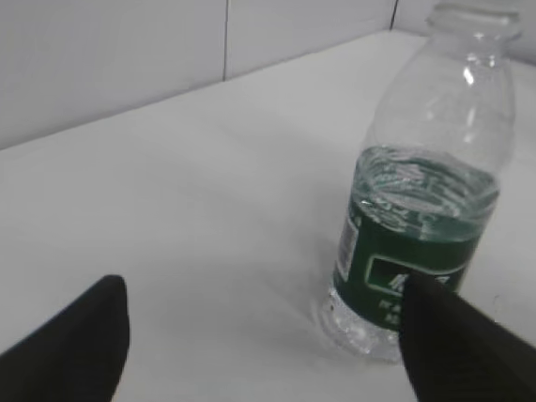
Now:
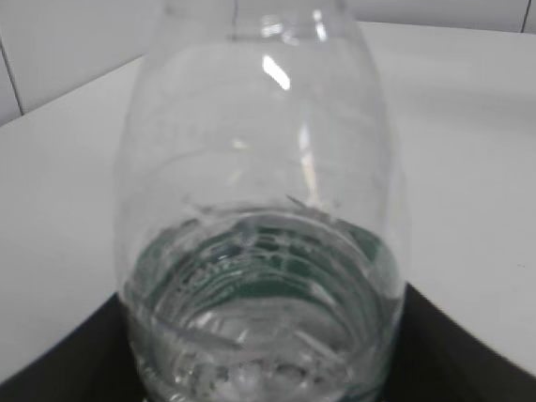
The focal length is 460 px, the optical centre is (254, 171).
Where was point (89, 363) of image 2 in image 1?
on the gripper
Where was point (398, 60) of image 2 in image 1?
[535, 101]
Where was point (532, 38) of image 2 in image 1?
out of view
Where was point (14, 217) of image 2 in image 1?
[223, 145]
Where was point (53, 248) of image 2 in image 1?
[249, 169]
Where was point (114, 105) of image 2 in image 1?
[289, 88]
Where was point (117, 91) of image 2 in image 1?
[291, 78]
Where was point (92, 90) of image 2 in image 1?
[272, 73]
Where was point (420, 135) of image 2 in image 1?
out of view
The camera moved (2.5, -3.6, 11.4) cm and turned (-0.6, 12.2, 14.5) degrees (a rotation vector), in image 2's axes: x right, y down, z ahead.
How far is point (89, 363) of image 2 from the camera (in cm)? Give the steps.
Same point in image 1: it moves with the camera, so can't triangulate
Estimated depth: about 8.0 cm
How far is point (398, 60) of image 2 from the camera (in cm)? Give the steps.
Same point in image 1: (535, 101)
Lens distortion: small
Without the rotation = (535, 101) rotated by (0.6, -12.2, -14.5) degrees = (392, 52)
Parallax in y = 52 - 60 = -8 px, too small to triangulate
Estimated depth: about 48.5 cm
